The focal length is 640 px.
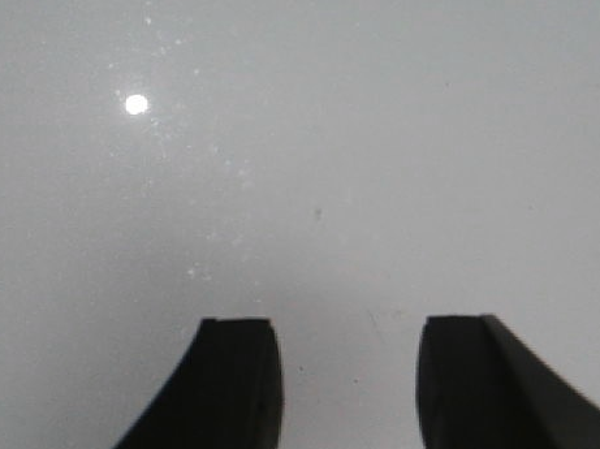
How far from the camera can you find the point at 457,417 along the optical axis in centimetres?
8.6

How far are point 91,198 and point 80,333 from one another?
0.215ft

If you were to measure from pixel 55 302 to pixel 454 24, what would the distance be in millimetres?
259

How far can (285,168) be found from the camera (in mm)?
328

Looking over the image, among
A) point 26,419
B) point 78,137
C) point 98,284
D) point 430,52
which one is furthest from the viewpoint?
point 430,52

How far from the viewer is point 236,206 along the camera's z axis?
320 millimetres

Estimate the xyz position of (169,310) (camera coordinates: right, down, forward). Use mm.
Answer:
(-59, 39, 301)

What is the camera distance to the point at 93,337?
0.971 feet

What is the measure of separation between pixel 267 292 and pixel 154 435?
0.22m

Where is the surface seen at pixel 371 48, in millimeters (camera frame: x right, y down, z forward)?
(40, -99, 356)

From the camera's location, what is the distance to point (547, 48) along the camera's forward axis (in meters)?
0.36

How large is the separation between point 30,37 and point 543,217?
0.29 meters

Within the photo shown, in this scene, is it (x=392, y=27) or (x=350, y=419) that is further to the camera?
(x=392, y=27)

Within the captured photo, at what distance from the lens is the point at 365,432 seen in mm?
284

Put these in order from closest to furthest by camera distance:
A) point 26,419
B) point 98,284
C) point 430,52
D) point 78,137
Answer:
point 26,419 < point 98,284 < point 78,137 < point 430,52

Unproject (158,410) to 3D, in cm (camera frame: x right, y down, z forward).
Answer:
(-1.9, 2.5, 8.8)

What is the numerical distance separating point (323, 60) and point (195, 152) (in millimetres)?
88

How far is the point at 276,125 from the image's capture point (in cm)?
33.6

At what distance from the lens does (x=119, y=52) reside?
13.77 inches

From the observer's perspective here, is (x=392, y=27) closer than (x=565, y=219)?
No

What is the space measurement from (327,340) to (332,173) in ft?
0.28

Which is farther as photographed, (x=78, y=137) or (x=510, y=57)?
(x=510, y=57)

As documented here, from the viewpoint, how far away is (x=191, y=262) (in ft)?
1.01
